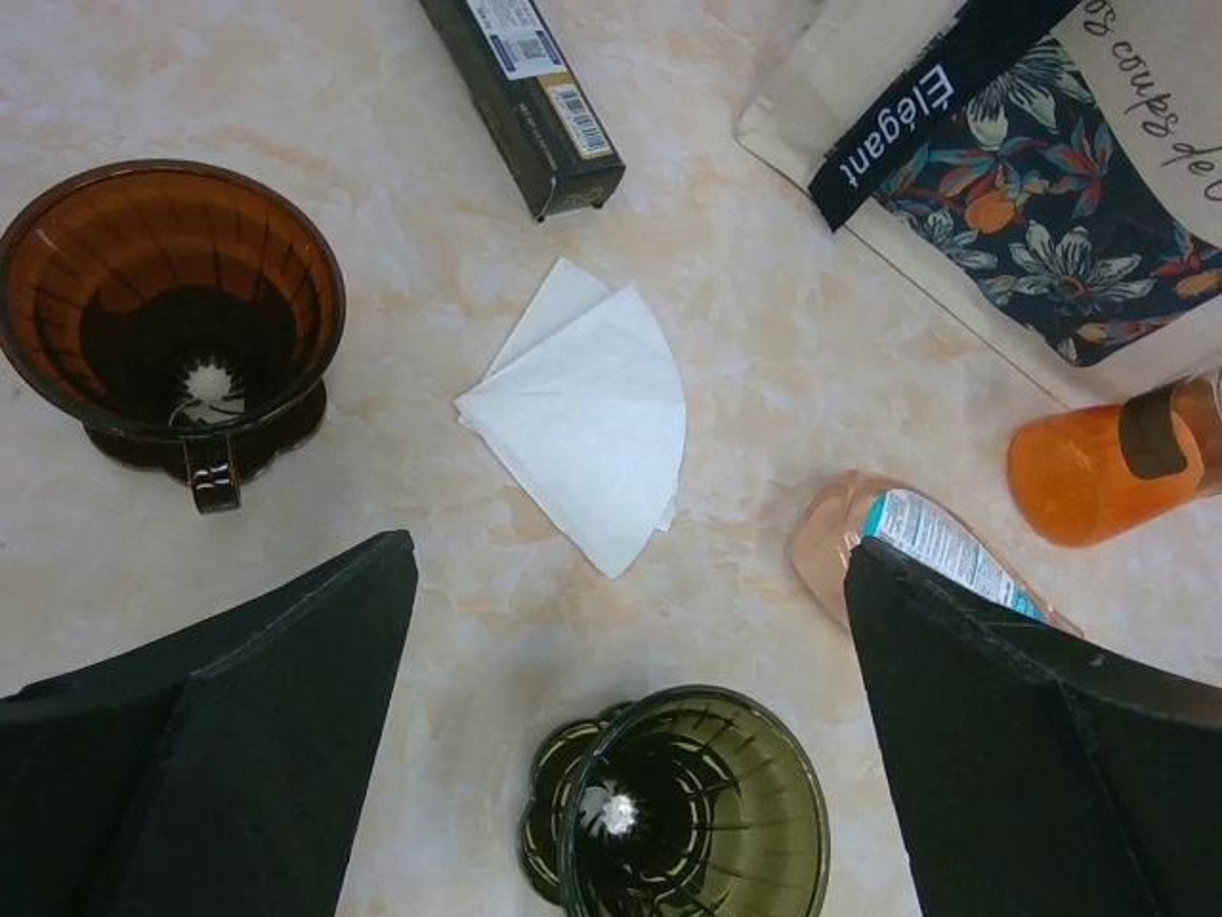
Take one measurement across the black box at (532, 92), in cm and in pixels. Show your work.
Real size ≈ 5.2 cm
Opposite edges: (484, 118), (570, 72)
Size in the image = √((570 − 484)² + (118 − 72)²) = 98 px
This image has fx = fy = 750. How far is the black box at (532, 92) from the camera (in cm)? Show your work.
Distance = focal length × real size / size in the image = 750 × 5.2 / 98 = 39.8 cm
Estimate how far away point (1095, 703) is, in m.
0.070
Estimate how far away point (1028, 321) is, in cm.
49.5
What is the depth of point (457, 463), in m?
0.354
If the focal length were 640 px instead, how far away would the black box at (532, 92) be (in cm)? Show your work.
Distance = focal length × real size / size in the image = 640 × 5.2 / 98 = 34.0 cm
